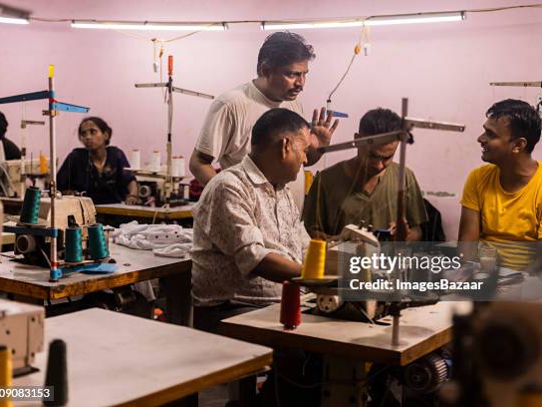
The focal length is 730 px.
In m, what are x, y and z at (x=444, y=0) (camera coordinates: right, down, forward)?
(1.55, -1.80, 6.42)

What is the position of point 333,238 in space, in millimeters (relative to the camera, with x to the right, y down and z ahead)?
(232, 132, 2702)

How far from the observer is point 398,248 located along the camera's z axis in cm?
227

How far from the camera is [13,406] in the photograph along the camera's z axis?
1446 mm

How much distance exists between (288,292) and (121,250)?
1664mm

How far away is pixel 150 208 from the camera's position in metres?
5.58

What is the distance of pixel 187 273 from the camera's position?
3.48 metres

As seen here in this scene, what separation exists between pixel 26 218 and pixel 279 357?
1230 mm

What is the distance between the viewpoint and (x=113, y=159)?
6.06 metres

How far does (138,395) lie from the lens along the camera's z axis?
1.48 m

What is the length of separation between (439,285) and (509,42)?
423 centimetres

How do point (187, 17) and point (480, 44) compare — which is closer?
point (480, 44)

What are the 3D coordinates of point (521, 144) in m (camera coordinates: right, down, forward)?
(1.15, -0.27, 3.30)

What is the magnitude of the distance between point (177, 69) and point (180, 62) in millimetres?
82

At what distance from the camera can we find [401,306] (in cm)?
204

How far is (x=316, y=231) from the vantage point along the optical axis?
3.24m

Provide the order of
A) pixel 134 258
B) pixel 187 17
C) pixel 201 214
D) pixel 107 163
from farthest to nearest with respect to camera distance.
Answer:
pixel 187 17, pixel 107 163, pixel 134 258, pixel 201 214

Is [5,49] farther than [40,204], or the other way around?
[5,49]

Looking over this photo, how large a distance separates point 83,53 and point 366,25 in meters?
3.39

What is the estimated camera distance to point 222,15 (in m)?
7.49

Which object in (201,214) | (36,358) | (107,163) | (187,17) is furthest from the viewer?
(187,17)

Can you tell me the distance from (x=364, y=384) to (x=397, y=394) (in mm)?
1483

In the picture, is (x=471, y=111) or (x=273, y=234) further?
(x=471, y=111)
